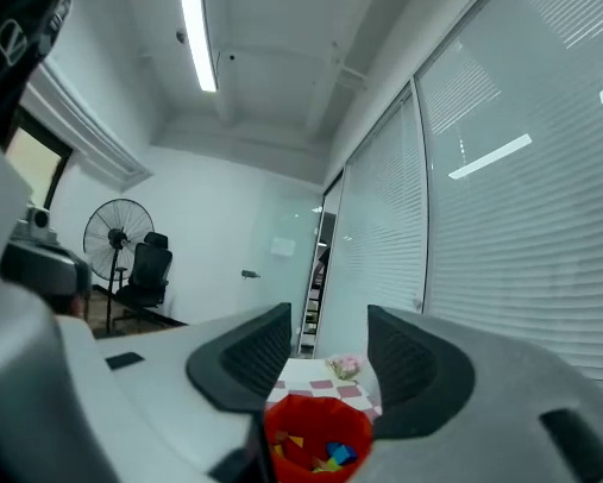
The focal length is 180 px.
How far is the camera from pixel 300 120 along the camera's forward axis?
101.38 inches

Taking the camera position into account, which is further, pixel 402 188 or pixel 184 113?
pixel 184 113

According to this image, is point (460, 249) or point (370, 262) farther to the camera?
point (370, 262)

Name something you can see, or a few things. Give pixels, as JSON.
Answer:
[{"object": "standing fan", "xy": [115, 237]}]

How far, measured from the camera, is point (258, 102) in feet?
7.60

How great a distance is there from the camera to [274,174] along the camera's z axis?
2.55m

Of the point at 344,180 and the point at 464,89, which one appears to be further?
the point at 344,180

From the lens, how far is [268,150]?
2664 mm

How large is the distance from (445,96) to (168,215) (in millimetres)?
3167

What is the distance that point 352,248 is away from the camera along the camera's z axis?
4.043 ft

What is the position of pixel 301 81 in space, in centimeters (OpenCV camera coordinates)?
(-6.9, -210.7, 183.7)

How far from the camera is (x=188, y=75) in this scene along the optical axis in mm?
1791

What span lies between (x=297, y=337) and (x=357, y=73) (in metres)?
3.21

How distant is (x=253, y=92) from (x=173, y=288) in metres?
3.02

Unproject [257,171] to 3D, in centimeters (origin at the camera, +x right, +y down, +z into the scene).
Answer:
(-67.6, -102.0, 253.2)

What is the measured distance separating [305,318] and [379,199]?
1997 mm

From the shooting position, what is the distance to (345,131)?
1.97 meters

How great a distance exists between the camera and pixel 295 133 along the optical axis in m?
2.75
